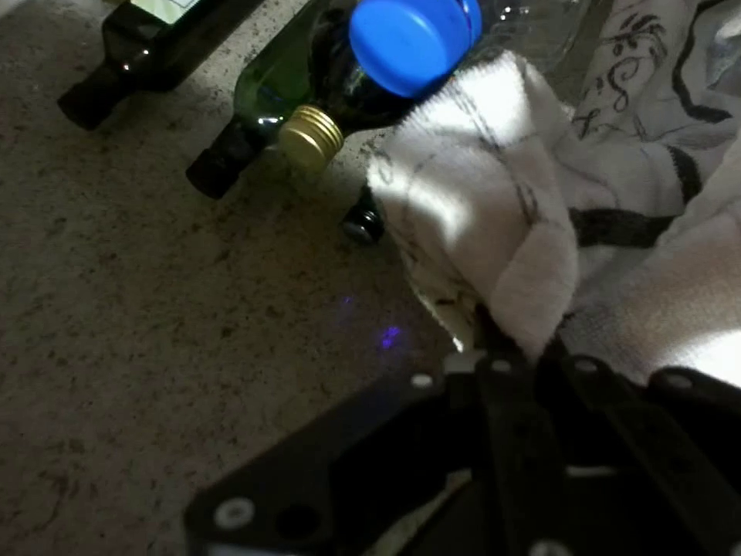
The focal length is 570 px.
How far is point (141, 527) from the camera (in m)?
0.363
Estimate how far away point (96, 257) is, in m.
0.428
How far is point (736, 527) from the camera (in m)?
0.073
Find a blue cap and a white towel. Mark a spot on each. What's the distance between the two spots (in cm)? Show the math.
Blue cap: at (413, 35), depth ≈ 18.9 cm
White towel: at (602, 217), depth ≈ 17.9 cm
Offset in the image plane ≈ 8.6 cm
Depth offset = 18.9 - 17.9 = 1.0 cm
Straight-line distance = sqrt(offset in the image plane^2 + depth offset^2) = sqrt(8.6^2 + 1.0^2) = 8.7 cm
